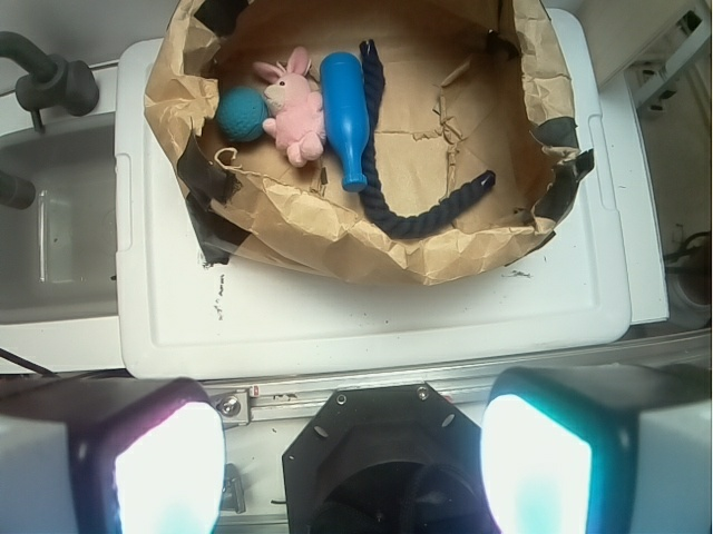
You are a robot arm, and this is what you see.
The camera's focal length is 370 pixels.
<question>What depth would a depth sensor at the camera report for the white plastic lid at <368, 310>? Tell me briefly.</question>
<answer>0.293 metres, roughly.</answer>
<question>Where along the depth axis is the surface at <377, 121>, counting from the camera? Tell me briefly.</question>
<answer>0.299 metres, roughly.</answer>
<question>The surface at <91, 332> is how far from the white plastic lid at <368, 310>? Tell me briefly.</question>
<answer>I get 0.232 metres.</answer>
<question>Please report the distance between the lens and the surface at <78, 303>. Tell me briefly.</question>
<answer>0.302 metres, roughly.</answer>
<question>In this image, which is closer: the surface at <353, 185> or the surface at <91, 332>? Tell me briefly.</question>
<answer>The surface at <353, 185>, by the look of it.</answer>
